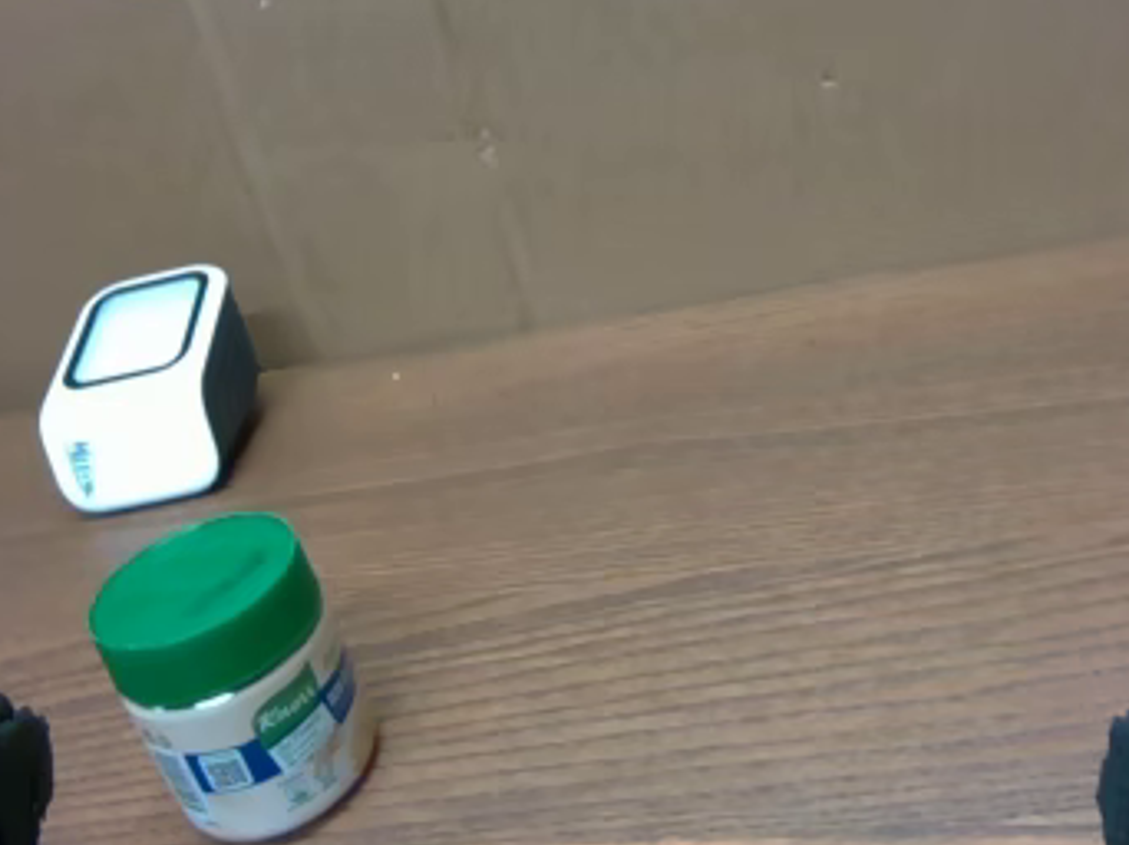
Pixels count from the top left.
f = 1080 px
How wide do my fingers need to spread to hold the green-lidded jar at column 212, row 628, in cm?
6.2 cm
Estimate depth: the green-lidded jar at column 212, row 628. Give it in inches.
11.9 in
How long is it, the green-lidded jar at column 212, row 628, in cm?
10.0 cm
